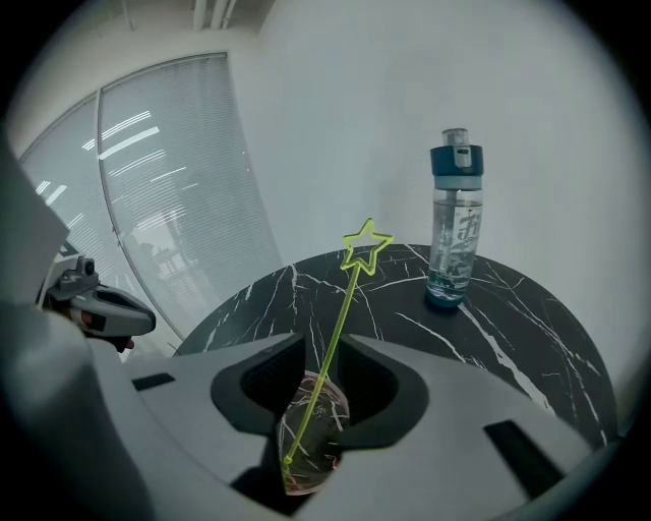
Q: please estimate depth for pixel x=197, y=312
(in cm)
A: about 96.5 centimetres
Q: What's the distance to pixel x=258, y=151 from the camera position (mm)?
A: about 890 millimetres
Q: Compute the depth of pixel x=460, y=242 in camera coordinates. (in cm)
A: about 16.4 centimetres
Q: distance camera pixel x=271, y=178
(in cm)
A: about 94.1 centimetres
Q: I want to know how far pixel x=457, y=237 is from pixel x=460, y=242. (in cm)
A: about 0.9 centimetres
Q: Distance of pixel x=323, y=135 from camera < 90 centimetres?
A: yes
